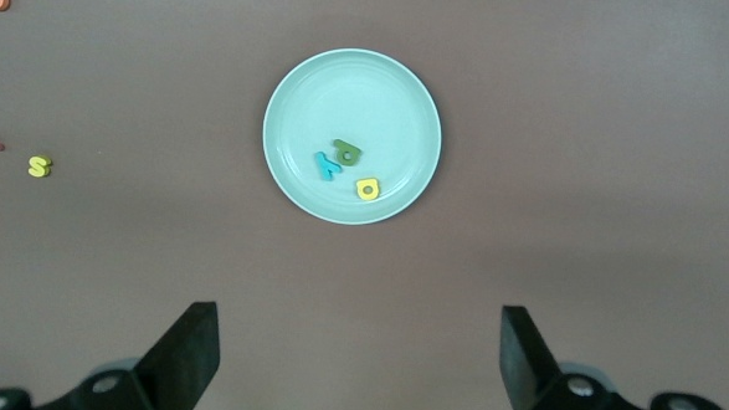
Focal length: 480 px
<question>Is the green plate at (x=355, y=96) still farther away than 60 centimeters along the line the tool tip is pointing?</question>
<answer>No.</answer>
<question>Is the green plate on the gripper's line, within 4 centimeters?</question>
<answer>No.</answer>
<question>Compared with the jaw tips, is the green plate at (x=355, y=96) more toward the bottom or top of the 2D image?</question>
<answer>Top.</answer>
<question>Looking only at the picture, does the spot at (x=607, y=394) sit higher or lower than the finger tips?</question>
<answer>Lower.</answer>
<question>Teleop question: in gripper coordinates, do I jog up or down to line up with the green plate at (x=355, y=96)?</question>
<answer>Up.</answer>
